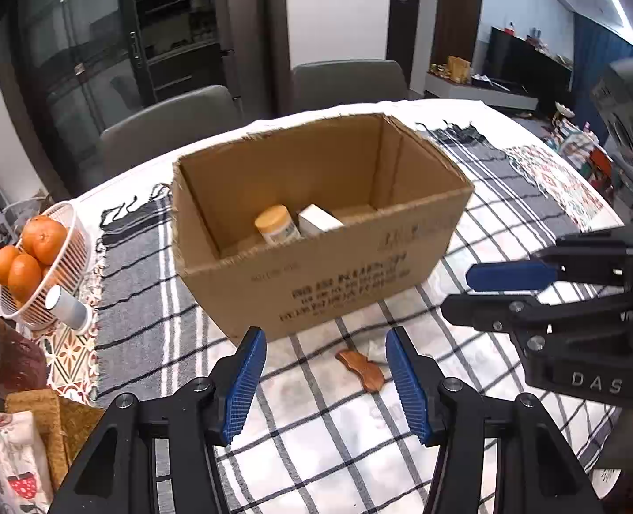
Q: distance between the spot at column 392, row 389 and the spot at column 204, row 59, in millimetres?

about 3385mm

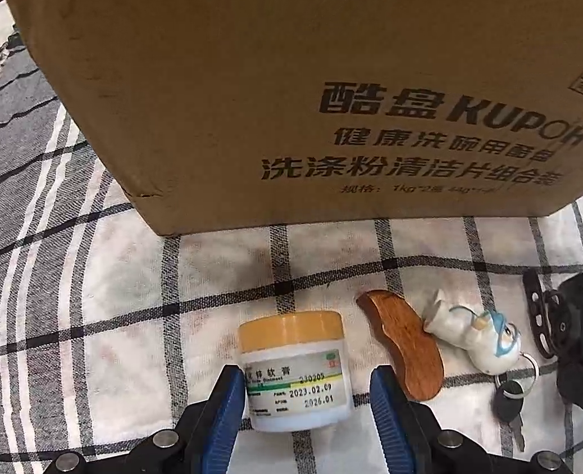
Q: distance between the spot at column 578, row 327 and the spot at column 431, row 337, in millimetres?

about 90mm

